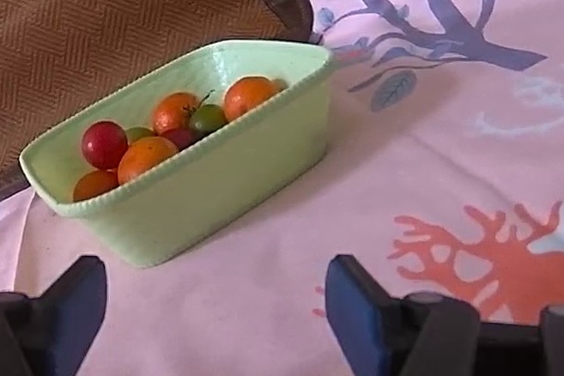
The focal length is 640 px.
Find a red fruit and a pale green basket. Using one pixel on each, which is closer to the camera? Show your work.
Red fruit: pixel (106, 142), depth: about 37.6 cm
Pale green basket: pixel (148, 220), depth: about 30.3 cm
Compare the depths: 30.3 < 37.6
Closer to the camera: pale green basket
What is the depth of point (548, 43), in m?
0.358
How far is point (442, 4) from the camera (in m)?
0.472
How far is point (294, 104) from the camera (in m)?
0.322
